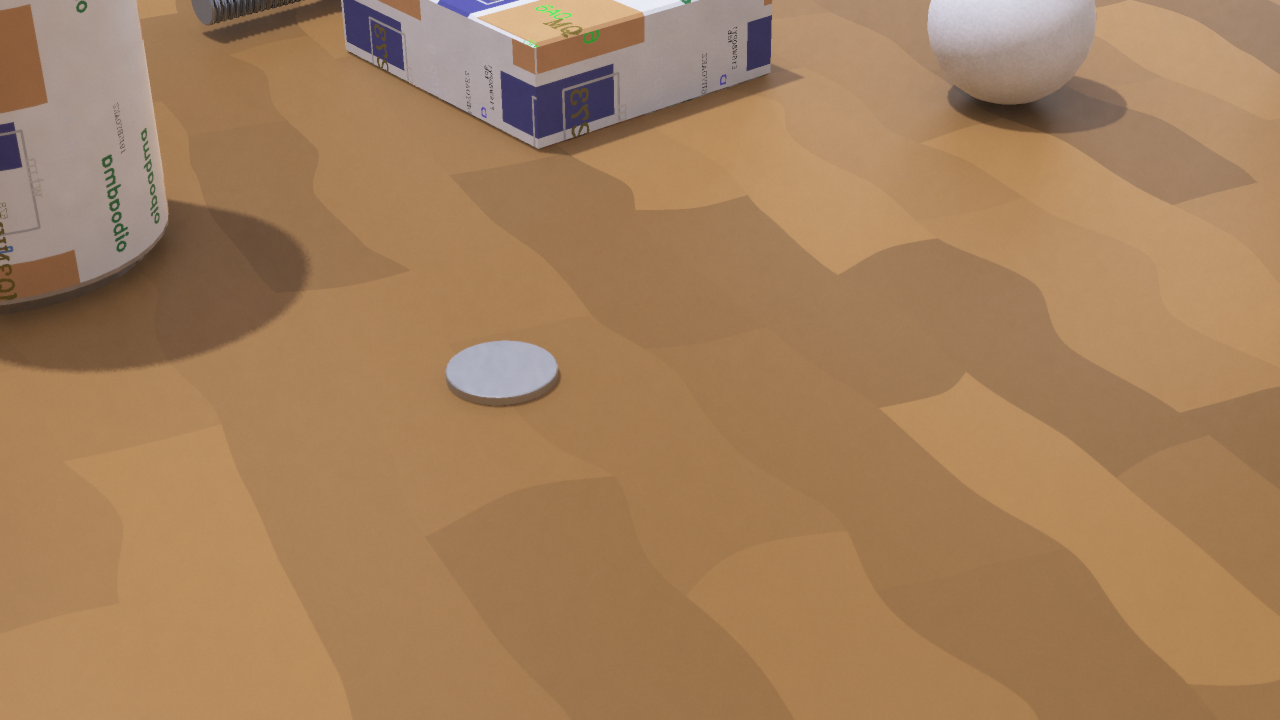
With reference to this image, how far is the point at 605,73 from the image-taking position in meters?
0.44

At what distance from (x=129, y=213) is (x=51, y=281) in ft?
0.07

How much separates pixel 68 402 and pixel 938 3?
8.78 inches

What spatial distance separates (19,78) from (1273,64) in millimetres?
308

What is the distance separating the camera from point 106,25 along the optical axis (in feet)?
1.18

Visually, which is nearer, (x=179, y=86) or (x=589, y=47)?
(x=589, y=47)

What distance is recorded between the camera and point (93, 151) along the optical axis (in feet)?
1.19

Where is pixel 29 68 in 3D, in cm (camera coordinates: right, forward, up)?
(-11.3, 34.7, 5.4)

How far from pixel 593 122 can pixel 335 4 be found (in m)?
0.12

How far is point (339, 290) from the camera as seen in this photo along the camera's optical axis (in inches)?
14.90

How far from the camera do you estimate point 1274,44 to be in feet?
1.61

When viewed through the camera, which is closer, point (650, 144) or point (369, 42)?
point (650, 144)

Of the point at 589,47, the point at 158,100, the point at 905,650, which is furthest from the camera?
the point at 158,100

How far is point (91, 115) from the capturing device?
36.1 cm

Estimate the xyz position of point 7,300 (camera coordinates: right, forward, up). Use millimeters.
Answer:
(-123, 366, 12)

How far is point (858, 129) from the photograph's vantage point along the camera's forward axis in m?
0.45

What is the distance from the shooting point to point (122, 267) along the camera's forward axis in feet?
1.24
